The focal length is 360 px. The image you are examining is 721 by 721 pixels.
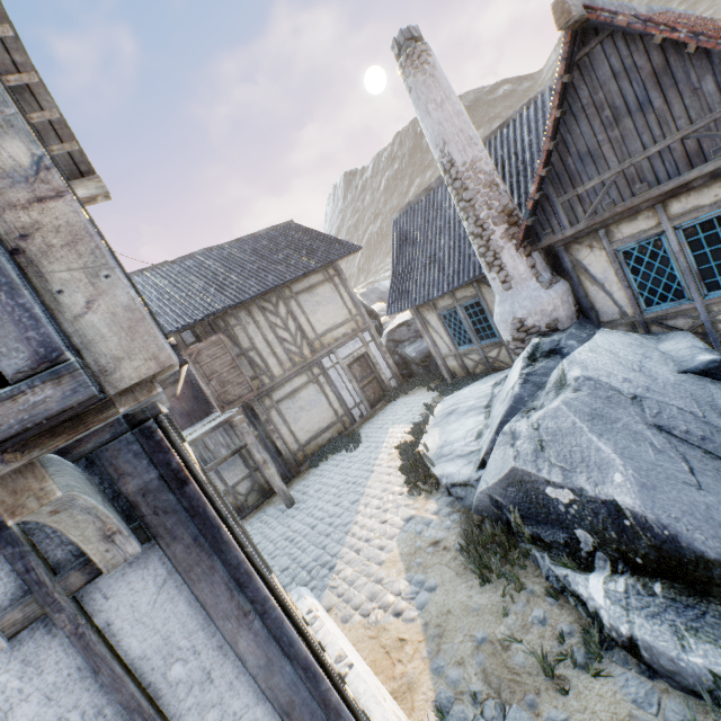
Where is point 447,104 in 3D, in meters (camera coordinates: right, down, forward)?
(1.73, -5.07, 7.12)

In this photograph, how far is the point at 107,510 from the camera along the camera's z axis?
146cm

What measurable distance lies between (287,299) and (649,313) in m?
10.3

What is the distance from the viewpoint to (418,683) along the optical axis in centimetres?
393

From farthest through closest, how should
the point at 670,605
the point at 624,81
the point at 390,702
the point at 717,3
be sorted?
the point at 717,3
the point at 624,81
the point at 670,605
the point at 390,702

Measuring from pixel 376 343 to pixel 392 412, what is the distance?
3.21m

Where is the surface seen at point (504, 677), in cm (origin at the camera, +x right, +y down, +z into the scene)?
(142, 313, 355)

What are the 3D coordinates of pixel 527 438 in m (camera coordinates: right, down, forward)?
(2.20, 1.03, 4.74)

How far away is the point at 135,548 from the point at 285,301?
39.0 feet

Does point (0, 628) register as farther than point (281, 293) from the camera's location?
No

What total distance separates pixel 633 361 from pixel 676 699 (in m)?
3.94

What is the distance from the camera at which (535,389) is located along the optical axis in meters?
5.80

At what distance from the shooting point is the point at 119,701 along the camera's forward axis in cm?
148

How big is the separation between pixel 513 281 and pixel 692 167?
3.06m

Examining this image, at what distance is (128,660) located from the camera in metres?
1.54

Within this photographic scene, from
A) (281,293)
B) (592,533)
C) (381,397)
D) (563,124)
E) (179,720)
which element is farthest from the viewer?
(381,397)

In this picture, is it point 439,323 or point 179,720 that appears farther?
point 439,323

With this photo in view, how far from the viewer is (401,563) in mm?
5727

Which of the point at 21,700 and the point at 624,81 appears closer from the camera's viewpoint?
the point at 21,700

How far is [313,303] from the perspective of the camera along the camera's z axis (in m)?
13.5

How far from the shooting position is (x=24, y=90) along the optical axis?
4.21 metres

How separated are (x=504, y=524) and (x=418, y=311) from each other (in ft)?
25.1

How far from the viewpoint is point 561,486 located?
4.11 m
